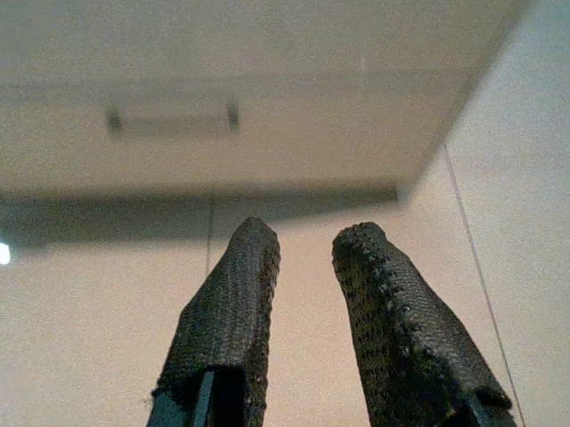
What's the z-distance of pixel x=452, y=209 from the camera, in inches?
roughly 30.0 inches
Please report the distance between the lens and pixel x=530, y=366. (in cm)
roughly 62.2 centimeters
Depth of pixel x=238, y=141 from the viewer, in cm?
roughly 61.9 centimeters
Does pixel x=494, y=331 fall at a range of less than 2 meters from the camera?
yes
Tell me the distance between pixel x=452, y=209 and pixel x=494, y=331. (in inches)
roughly 9.8 inches
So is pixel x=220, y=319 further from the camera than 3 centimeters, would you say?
yes
